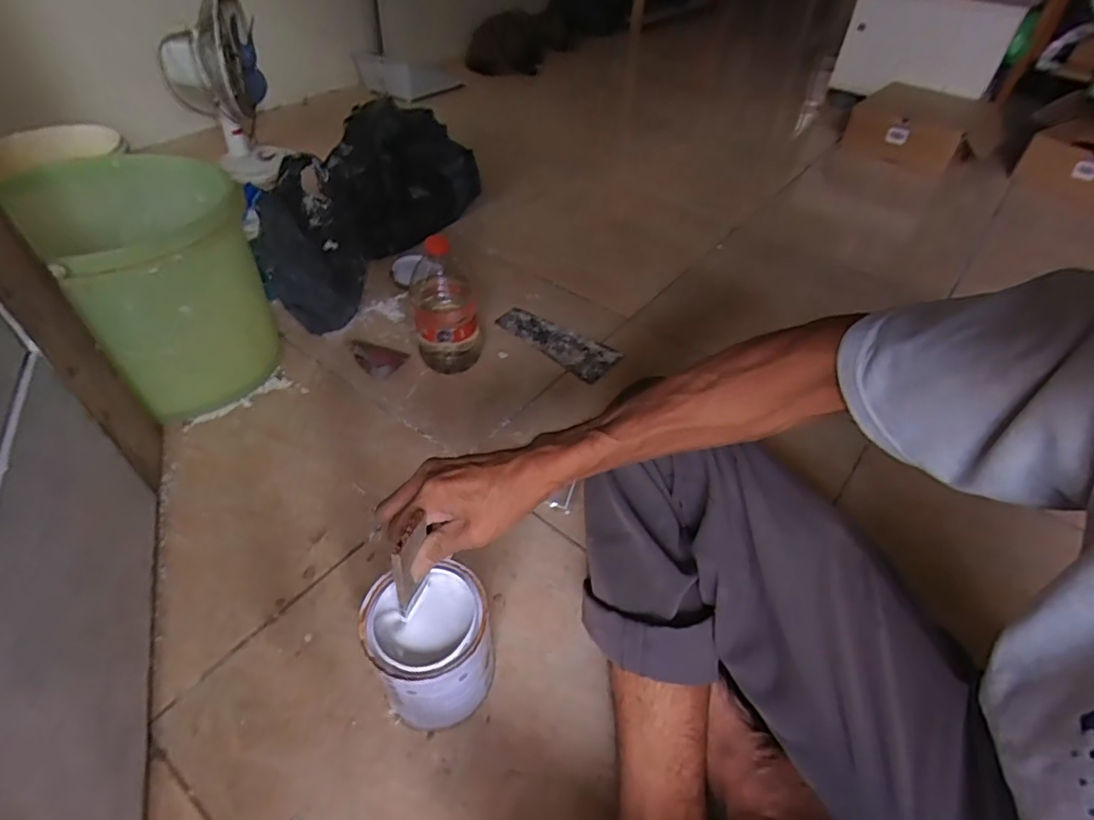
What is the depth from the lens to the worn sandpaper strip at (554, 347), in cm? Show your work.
Edges: (499, 316), (609, 370)
True size across the line of sight ≈ 19.2 cm
Size in the image = √((609 - 499)² + (370 - 316)²) = 123 px
Focal length ≈ 570 px
Depth = focal length × true size / size in the image = 570 × 19.2 / 123 = 89.0 cm
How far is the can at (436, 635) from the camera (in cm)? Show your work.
Edges: (437, 563), (437, 730)
True size across the line of sight ≈ 14.9 cm
Size in the image = 730 - 563 = 167 px
Depth = focal length × true size / size in the image = 570 × 14.9 / 167 = 50.9 cm
